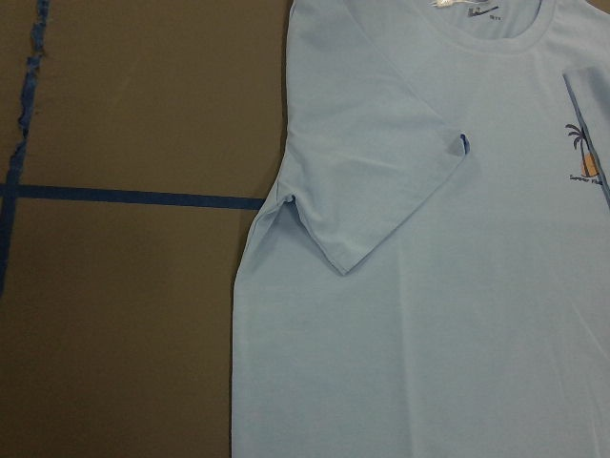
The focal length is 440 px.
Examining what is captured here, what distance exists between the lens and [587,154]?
0.462 metres

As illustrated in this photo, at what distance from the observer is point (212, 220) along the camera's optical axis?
1.171 feet

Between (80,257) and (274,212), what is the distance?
0.150 metres

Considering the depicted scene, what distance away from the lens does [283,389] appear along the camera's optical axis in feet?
1.106

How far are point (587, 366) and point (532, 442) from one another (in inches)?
3.53

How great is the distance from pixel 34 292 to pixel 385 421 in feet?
0.914

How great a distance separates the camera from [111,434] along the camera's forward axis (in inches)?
12.00

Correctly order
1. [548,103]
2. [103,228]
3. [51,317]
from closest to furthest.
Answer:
[51,317] → [103,228] → [548,103]

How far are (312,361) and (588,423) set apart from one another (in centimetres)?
25.5

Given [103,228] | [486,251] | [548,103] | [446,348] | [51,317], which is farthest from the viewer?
[548,103]

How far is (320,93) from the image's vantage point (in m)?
0.409

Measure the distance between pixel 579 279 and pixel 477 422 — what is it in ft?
0.565

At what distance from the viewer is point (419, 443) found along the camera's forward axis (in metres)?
0.350

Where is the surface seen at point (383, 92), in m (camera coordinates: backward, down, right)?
(-0.424, -0.133, 0.075)

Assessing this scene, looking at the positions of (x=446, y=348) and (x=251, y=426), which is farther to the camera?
(x=446, y=348)

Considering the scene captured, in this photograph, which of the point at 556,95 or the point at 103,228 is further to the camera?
the point at 556,95

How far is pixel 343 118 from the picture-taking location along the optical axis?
407 mm

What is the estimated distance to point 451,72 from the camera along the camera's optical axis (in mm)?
448

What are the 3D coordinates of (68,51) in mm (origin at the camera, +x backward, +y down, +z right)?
(-365, -149, -196)

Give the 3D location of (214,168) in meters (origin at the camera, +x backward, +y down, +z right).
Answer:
(-0.369, -0.053, -0.075)

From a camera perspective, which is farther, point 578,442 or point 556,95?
point 556,95

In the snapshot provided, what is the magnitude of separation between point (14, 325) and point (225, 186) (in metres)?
0.181

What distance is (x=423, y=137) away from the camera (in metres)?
0.421
